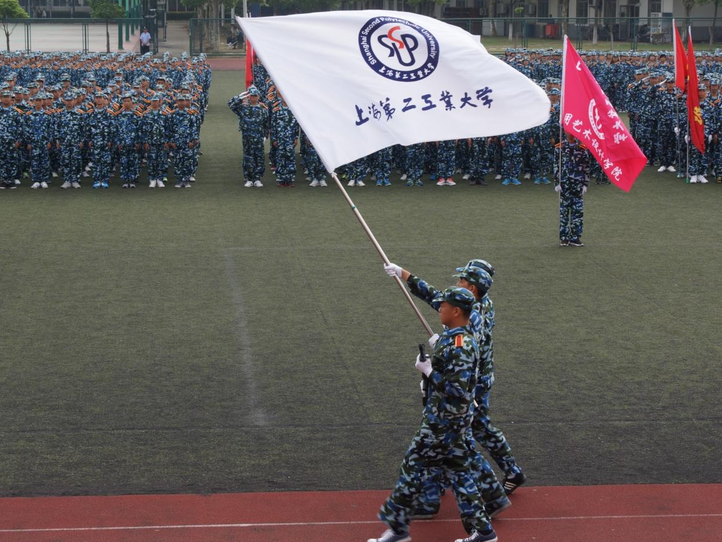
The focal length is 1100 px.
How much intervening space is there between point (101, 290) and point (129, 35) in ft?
151

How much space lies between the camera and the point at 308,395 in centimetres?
889

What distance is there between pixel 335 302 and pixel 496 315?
1.71 metres

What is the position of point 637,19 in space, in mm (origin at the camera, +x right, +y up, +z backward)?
(12121, 11037, -48745)

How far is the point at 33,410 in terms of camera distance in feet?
27.7

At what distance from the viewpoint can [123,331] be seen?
1058 cm

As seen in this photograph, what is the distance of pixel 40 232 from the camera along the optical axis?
1504cm

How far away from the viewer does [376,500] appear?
23.0ft

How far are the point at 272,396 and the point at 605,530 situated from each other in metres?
3.18

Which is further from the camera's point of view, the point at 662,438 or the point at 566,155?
the point at 566,155

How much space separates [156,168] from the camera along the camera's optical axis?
739 inches

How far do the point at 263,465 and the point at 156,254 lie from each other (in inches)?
266

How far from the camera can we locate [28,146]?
19.1 metres

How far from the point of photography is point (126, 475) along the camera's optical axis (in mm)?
7300

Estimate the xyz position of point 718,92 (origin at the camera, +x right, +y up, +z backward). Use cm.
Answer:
(637, 319, -1986)

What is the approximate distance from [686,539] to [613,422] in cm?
198

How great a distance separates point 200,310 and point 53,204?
6.82 m

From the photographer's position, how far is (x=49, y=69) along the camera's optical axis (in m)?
30.2

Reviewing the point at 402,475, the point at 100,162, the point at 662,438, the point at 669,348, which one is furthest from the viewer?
the point at 100,162

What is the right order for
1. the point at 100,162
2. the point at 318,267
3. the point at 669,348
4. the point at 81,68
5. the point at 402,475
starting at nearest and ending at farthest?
the point at 402,475, the point at 669,348, the point at 318,267, the point at 100,162, the point at 81,68

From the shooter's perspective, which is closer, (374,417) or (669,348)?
(374,417)

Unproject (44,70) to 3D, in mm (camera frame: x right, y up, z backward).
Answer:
(-8762, 5562, -30122)

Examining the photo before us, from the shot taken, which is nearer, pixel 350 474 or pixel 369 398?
pixel 350 474
